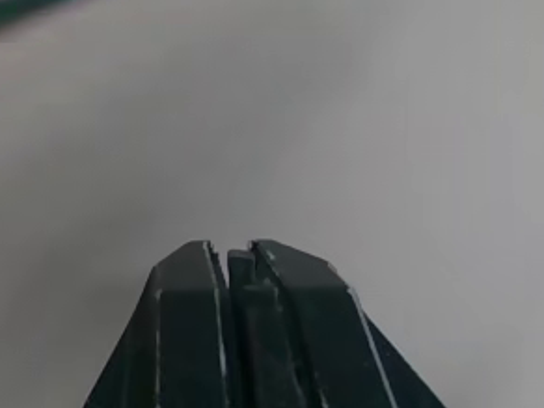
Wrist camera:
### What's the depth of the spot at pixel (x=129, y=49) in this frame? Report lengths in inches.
7.3

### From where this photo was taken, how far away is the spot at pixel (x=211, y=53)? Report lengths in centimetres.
19.7

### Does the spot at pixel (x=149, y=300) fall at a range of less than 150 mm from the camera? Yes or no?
Yes

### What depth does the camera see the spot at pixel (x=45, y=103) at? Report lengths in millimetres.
164

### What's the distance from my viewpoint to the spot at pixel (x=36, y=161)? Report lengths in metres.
0.156

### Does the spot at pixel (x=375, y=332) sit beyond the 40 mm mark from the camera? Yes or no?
Yes

